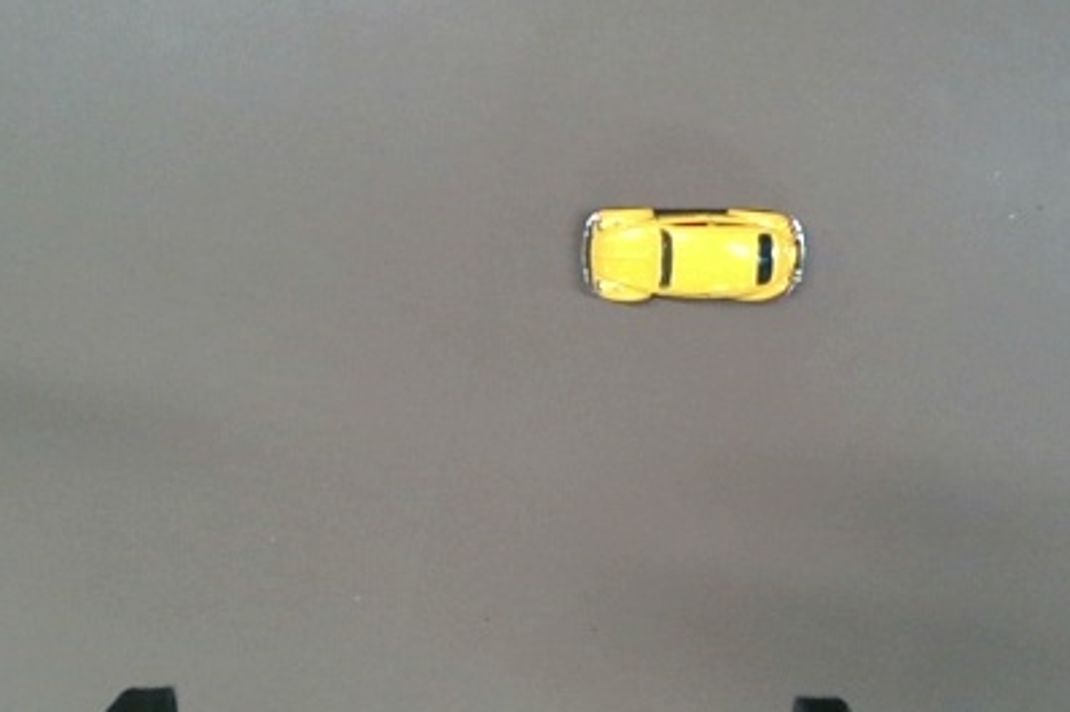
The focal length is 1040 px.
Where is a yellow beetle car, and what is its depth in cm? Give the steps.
Location: (643, 253)
Endpoints: (584, 255), (802, 255)
Apparent size = 802 - 584 = 218 px
Real size ≈ 11.1 cm
Distance = focal length · real size / apparent size = 1040 · 11.1 / 218 = 53.0 cm
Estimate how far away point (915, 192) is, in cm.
54.3
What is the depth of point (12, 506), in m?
0.58
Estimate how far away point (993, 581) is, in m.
0.58
